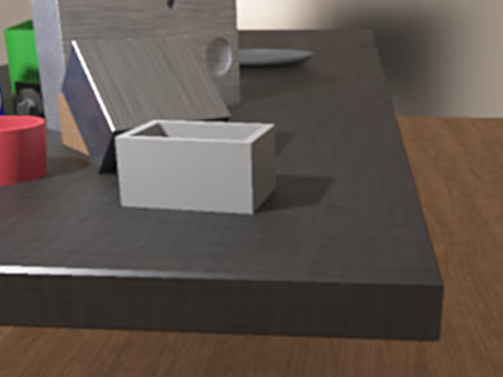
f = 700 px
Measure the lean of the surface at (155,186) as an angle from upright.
0 degrees
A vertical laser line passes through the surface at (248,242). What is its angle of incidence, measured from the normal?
0 degrees
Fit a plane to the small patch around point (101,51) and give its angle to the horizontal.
44 degrees
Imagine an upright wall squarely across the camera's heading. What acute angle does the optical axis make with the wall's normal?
15 degrees
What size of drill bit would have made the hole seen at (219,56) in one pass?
3.7 cm
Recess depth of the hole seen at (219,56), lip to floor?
0.4 cm
